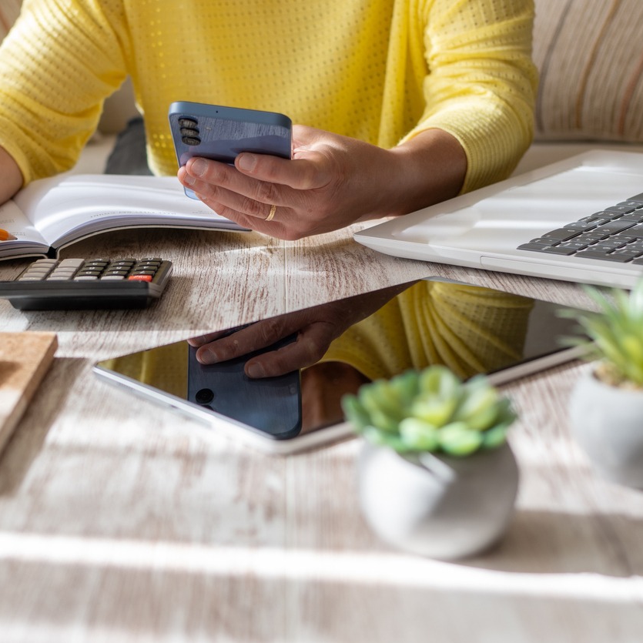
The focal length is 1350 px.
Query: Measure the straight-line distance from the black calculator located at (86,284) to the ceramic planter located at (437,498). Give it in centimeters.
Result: Estimated: 31.5 cm.
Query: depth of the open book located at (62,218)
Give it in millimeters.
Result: Close to 934 mm.
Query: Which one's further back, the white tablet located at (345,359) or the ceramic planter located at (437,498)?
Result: The white tablet is the farther one.
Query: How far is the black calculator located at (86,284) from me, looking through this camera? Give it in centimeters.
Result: 79.2 cm.
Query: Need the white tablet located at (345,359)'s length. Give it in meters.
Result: It's about 0.245 m long.
